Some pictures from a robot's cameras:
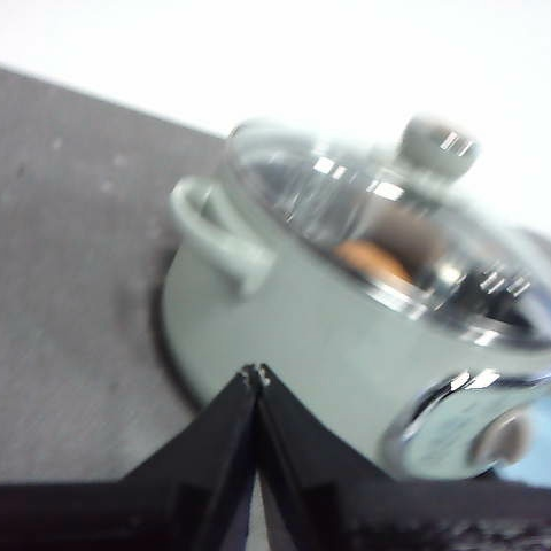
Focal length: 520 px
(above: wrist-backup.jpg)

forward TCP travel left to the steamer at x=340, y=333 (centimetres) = 10
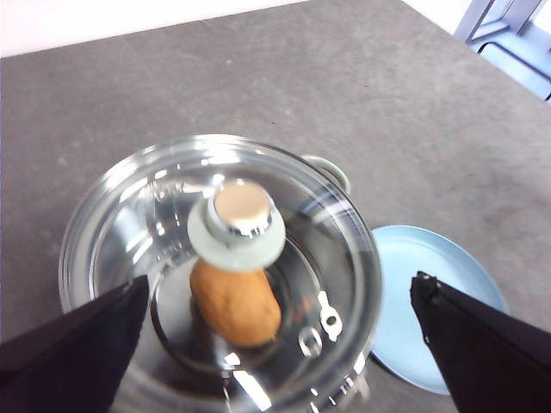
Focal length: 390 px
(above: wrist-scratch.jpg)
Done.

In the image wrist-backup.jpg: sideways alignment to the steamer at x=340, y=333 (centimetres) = right by 4
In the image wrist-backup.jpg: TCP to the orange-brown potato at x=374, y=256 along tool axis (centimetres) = 22
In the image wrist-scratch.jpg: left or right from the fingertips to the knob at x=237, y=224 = left
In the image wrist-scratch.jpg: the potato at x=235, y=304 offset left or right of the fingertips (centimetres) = left by 4
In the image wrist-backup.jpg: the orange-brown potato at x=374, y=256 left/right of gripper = right
